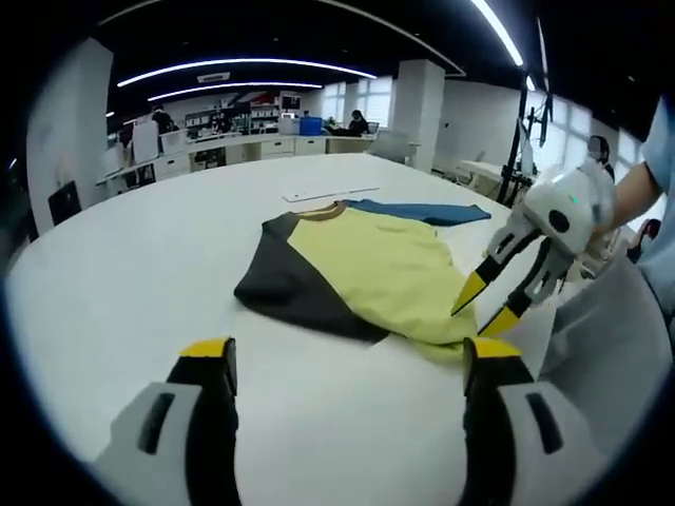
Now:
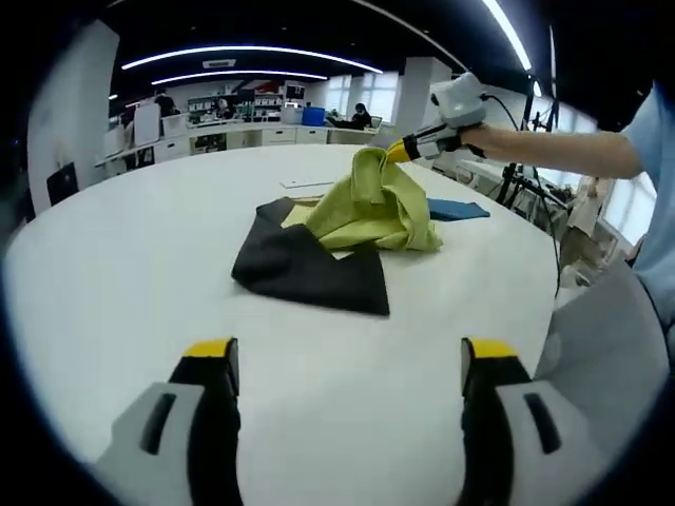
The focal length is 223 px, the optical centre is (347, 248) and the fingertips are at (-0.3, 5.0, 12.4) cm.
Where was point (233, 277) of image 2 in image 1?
[236, 296]
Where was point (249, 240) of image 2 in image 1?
[256, 258]
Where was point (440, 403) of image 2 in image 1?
[443, 409]
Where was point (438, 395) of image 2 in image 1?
[441, 402]
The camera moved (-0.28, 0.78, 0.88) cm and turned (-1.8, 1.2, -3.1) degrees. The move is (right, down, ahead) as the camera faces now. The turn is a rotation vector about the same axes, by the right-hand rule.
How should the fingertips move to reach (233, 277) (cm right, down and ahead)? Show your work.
Same point in image 1: (236, 296)
Lens distortion: small
Without the rotation = (236, 296) rotated by (1.8, -1.2, 3.1) degrees = (229, 283)
Parallax in y = 283 − 277 = 6 px, too small to triangulate
Depth ≈ 22.8 cm
Right of the camera ≈ -12.9 cm
Down from the camera ≈ 3.3 cm
Offset = (right, down, depth) − fingertips = (-12.9, 3.3, 22.8) − (-0.3, 5.0, 12.4) = (-12.6, -1.7, 10.4) cm
Is that point where the fingertips would close? no
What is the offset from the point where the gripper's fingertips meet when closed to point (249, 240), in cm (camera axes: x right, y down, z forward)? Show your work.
Same point in image 1: (256, 258)
Lens distortion: small
Without the rotation = (256, 258) rotated by (1.8, -1.2, 3.1) degrees = (250, 246)
Parallax in y = 246 − 240 = 6 px, too small to triangulate
Depth ≈ 28.1 cm
Right of the camera ≈ -13.2 cm
Down from the camera ≈ -1.1 cm
Offset = (right, down, depth) − fingertips = (-13.2, -1.1, 28.1) − (-0.3, 5.0, 12.4) = (-12.9, -6.1, 15.7) cm
Is that point where the fingertips would close? no
